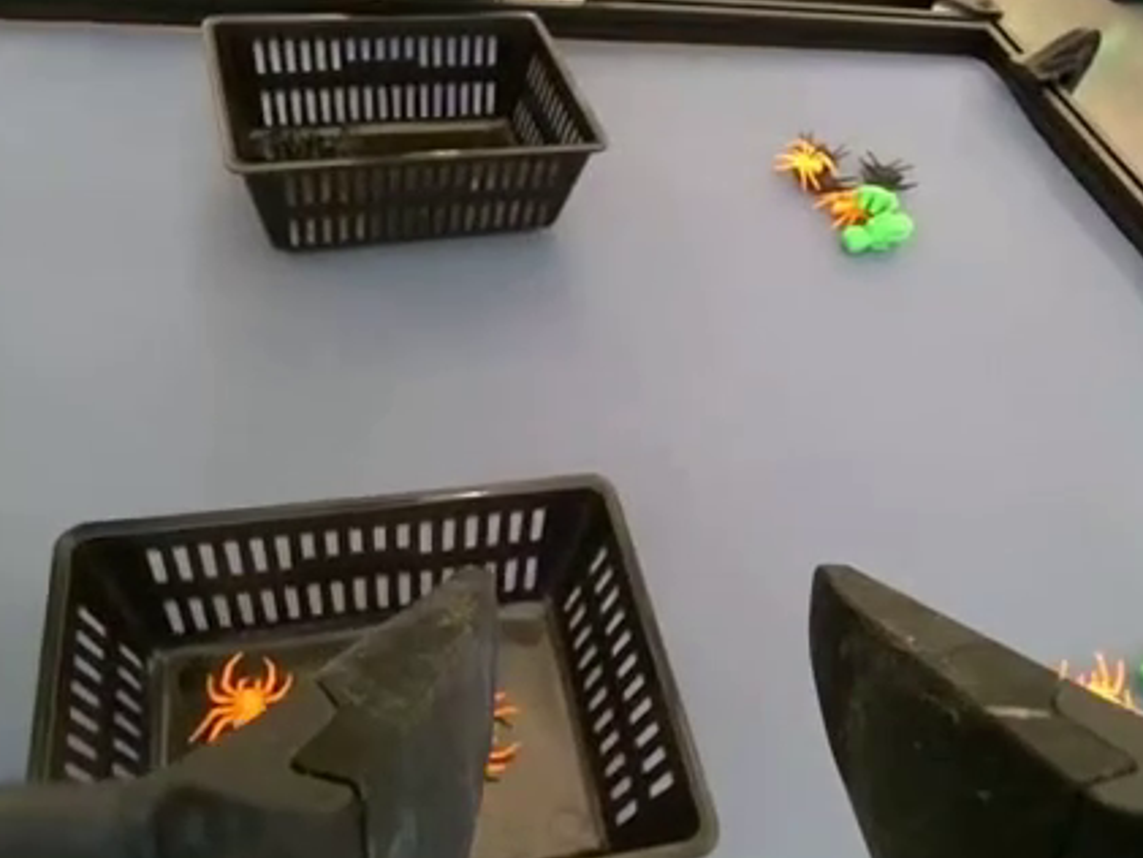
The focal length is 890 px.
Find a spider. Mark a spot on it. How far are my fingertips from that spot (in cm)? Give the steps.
Where the fingertips would meet: at (653, 626), depth ≈ 10.9 cm
Spider: at (807, 158), depth ≈ 47.4 cm
Forward = object depth - fingertip depth = 47.4 - 10.9 = 36.5 cm
Right of the fingertips ≈ 11.8 cm
Down from the fingertips ≈ -18.9 cm
Distance = √(forward² + right² + down²) = √(36.5² + 11.8² + (-18.9)²) = 42.8 cm
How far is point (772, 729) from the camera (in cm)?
28.9
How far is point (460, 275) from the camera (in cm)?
39.1
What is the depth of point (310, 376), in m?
0.35
